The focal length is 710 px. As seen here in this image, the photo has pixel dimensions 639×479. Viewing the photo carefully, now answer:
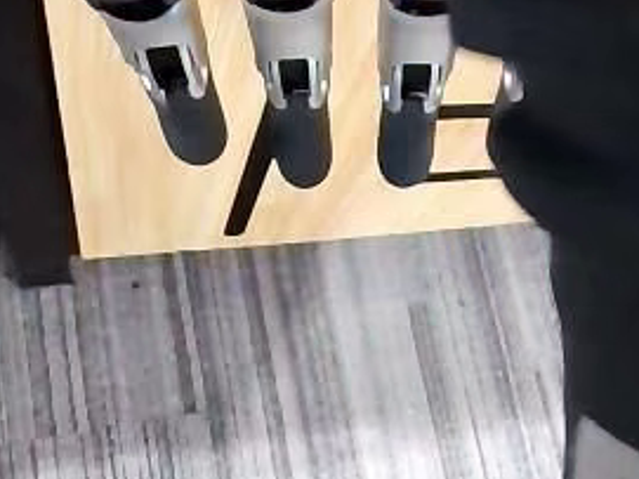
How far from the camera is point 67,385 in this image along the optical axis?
2.166 feet

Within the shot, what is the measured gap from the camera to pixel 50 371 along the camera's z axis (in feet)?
2.174

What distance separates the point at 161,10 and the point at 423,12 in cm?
5.4

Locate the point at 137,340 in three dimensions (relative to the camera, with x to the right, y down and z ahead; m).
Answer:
(-0.174, 0.098, 0.687)

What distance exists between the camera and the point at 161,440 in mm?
655

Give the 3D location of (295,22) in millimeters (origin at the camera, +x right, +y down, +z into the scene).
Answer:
(-5, -47, 168)

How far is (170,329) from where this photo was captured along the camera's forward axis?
0.698 metres

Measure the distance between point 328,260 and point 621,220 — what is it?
694 mm

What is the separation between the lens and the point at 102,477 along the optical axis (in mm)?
633

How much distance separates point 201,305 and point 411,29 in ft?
1.886

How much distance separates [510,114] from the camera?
0.243ft

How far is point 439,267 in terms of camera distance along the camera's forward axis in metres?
0.770

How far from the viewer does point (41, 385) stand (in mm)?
656

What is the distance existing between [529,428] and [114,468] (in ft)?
1.368

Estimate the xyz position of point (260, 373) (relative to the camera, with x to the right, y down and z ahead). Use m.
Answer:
(-0.059, 0.133, 0.695)

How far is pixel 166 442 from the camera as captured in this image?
2.149 ft

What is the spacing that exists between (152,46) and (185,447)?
1.840ft
